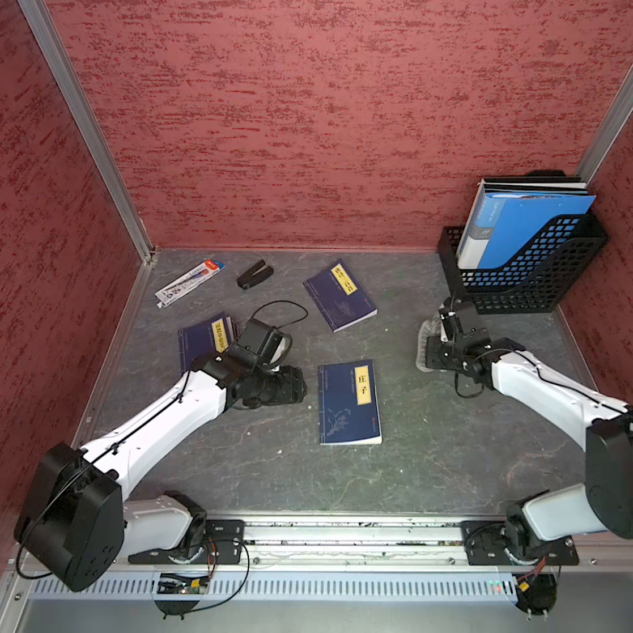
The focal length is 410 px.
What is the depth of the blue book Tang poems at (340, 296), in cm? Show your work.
True size ≈ 12.9 cm
Edges: (319, 309), (360, 284)
Size in pixels = √((360 − 319)² + (309 − 284)²) = 48 px
Distance from the camera = focal length × true size ÷ size in pixels = 410 × 12.9 ÷ 48 = 110.2 cm
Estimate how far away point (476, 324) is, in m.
0.712
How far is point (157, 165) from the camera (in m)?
1.041
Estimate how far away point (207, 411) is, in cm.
55.2
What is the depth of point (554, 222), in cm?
95.3
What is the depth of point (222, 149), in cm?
100.4
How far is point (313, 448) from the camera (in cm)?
86.9
